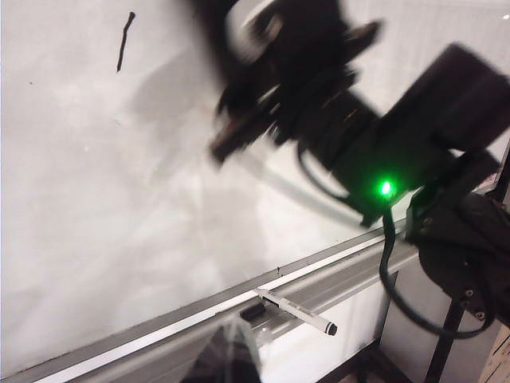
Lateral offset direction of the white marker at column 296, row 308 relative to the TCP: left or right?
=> right
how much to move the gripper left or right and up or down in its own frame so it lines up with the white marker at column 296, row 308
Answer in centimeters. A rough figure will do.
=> Move 5 centimetres to the right and 28 centimetres down.
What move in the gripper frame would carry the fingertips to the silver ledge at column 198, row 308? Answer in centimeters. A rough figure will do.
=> The hand-frame displacement from the fingertips to the silver ledge at column 198, row 308 is 7 centimetres to the left, 27 centimetres down and 26 centimetres forward.
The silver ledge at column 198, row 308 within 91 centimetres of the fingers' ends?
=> yes
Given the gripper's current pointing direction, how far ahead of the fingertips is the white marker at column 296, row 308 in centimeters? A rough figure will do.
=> Around 28 centimetres to go.
